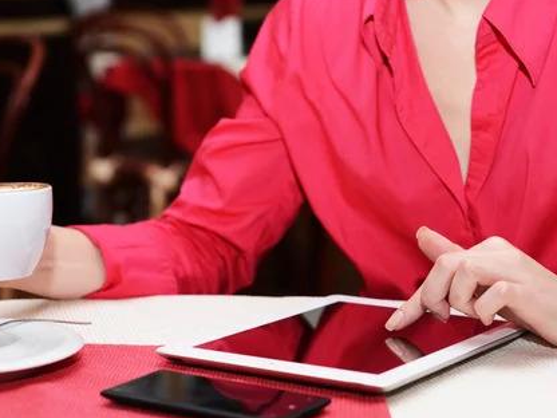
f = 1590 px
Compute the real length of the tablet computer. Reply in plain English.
The real-world length of the tablet computer comes to approximately 23.9 centimeters.
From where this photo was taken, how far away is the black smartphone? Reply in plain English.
Along the camera's viewing axis, the black smartphone is 93.6 centimeters out.
